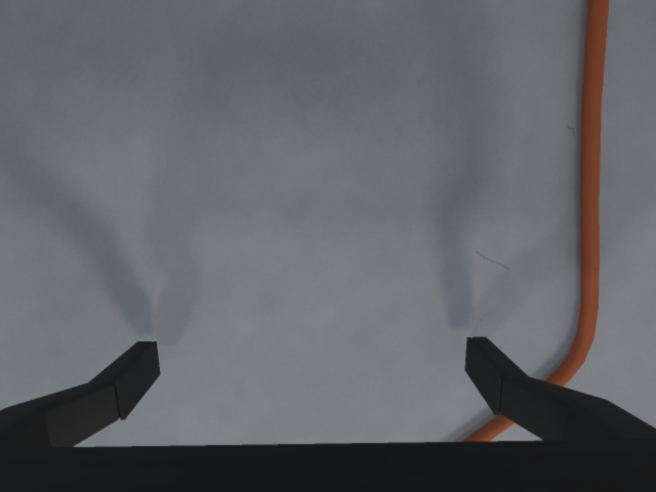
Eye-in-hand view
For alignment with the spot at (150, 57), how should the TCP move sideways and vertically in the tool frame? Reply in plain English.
Needs 51 mm left and 99 mm up to point at the spot at (150, 57).
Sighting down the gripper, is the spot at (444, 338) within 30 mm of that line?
No.
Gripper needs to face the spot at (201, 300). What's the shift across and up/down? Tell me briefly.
Correction is 41 mm left and 17 mm up.
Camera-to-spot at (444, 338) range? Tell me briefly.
Its depth is about 145 mm.
